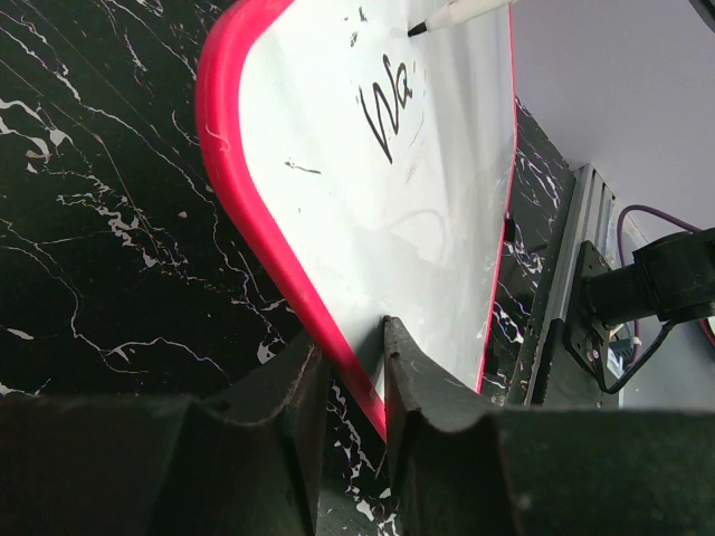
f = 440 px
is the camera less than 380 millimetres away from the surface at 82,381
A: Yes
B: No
A
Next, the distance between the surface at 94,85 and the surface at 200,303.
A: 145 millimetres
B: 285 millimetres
A
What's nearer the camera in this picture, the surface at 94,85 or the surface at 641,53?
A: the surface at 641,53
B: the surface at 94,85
B
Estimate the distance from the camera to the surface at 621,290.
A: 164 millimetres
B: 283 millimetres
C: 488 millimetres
C
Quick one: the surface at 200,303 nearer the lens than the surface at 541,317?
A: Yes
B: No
A
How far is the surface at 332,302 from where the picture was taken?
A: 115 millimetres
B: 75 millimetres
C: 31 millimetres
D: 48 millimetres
A
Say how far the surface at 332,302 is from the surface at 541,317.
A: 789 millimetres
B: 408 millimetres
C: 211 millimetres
B
